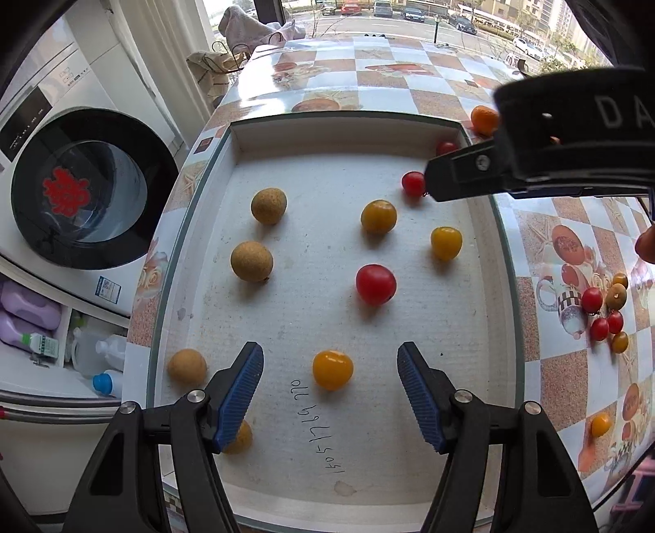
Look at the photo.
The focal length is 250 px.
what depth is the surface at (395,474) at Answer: 11.3 centimeters
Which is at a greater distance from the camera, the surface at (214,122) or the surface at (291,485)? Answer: the surface at (214,122)
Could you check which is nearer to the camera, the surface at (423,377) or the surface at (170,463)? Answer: the surface at (423,377)
